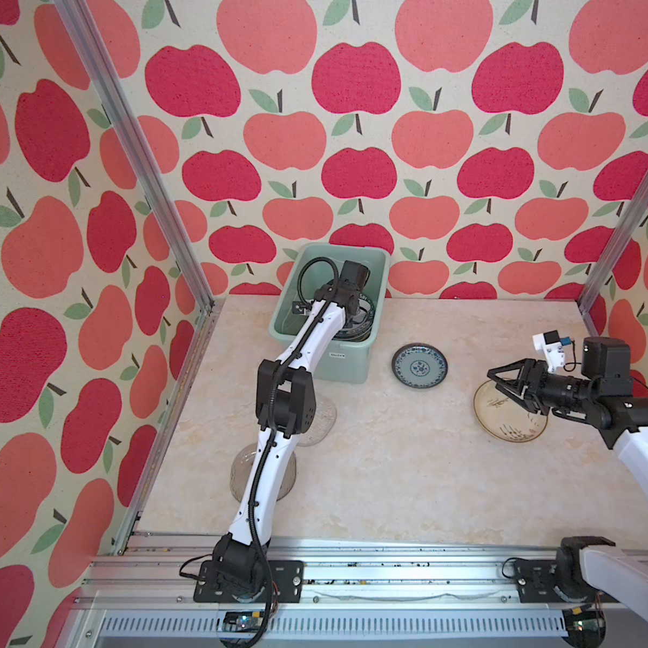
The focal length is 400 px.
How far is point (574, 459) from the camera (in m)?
0.914
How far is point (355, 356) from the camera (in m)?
0.934
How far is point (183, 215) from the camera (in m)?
1.039
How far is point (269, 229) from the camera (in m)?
1.091
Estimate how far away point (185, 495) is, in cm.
85.7
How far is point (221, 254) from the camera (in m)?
1.138
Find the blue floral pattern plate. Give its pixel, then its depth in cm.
(414, 365), 107.4 cm
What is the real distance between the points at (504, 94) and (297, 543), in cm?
111.8
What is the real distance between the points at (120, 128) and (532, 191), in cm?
95.9
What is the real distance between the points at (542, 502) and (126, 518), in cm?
92.0
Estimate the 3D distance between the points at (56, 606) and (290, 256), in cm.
90.0
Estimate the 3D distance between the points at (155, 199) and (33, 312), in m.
0.444
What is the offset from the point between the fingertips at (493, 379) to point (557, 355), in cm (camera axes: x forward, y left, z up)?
-4.1, -10.4, 4.8
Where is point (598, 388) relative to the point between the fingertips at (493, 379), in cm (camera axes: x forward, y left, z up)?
-16.1, -11.0, 0.3
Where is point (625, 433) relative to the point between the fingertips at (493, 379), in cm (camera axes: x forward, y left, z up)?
-22.9, -10.8, -4.9
